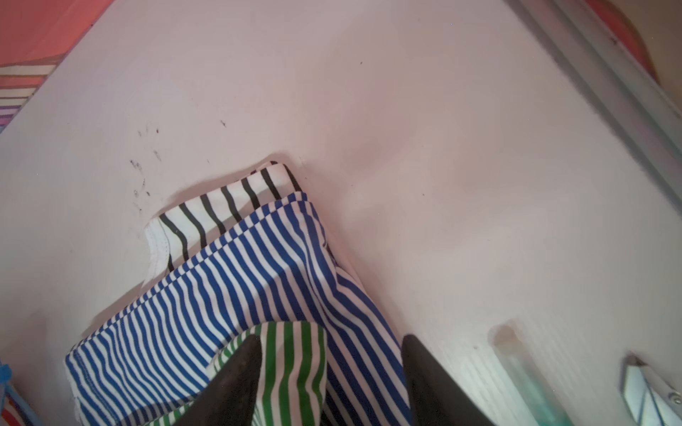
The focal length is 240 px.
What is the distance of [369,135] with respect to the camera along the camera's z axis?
0.554 feet

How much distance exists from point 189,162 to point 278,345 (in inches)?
6.44

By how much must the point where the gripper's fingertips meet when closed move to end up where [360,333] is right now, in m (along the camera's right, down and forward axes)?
(0.018, 0.019, 0.053)

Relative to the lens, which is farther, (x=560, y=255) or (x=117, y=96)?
(x=117, y=96)

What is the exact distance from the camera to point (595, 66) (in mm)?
140

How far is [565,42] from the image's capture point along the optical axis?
143mm

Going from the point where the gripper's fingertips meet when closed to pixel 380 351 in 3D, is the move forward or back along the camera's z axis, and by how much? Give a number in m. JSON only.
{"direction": "forward", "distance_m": 0.051}

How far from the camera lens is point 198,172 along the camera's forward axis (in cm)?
20.6

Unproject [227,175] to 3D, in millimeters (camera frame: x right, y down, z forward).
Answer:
(-86, -29, 199)

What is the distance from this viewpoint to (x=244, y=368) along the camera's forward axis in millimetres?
76

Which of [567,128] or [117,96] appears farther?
[117,96]

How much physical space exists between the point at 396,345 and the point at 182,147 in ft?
0.74

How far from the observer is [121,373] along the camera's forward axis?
0.20m

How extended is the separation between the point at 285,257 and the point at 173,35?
22.2 centimetres

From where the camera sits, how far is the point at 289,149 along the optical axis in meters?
0.18

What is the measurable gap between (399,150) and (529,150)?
0.08 meters

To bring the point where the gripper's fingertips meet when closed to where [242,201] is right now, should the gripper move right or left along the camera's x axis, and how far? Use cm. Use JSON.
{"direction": "left", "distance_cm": 6.7}

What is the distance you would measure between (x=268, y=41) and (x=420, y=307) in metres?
0.22

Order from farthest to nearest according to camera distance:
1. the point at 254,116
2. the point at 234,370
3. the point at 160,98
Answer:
the point at 160,98 → the point at 254,116 → the point at 234,370

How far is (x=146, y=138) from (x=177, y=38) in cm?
9.0

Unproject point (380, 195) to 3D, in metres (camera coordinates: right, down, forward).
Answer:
(0.034, -0.011, 0.165)

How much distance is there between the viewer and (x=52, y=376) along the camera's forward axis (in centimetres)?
24.4

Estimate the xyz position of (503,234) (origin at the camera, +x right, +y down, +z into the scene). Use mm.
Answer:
(106, 12, 145)

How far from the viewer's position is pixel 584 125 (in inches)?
5.41

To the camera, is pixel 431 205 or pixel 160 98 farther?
pixel 160 98

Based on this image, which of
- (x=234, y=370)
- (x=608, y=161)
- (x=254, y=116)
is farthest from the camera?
(x=254, y=116)

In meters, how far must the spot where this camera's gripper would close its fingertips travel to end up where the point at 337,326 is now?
0.06
